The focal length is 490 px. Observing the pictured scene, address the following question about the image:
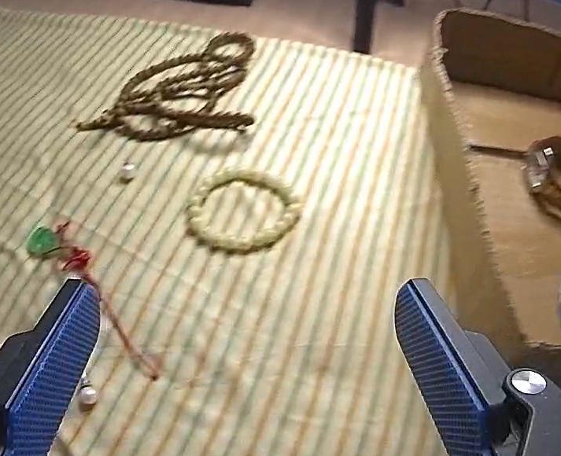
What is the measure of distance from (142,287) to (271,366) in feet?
0.25

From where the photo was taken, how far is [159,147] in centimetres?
29.7

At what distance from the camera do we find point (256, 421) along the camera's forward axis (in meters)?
0.21

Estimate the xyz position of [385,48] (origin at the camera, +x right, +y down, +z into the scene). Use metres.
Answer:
(0.094, -0.156, 0.400)

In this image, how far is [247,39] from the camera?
14.28 inches

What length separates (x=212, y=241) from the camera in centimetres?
26.0

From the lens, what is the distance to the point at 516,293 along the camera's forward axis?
25.4cm

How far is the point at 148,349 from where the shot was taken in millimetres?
225

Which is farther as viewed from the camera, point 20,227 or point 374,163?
point 374,163

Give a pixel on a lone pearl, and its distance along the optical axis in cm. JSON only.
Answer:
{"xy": [89, 396], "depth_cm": 20.2}

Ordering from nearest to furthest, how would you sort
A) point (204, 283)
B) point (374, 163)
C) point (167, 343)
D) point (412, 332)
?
1. point (412, 332)
2. point (167, 343)
3. point (204, 283)
4. point (374, 163)

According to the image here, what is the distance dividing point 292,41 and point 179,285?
0.24 meters

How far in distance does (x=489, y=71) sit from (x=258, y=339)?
280 mm

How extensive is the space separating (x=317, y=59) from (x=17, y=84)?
0.781 feet

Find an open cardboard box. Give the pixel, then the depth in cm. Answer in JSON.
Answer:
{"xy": [447, 108], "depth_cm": 26.3}

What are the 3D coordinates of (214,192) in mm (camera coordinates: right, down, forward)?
(-39, -21, 283)

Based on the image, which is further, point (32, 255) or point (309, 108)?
point (309, 108)

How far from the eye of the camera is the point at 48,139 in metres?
0.29

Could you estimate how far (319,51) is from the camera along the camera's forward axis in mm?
367

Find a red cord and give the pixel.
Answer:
(120, 332)
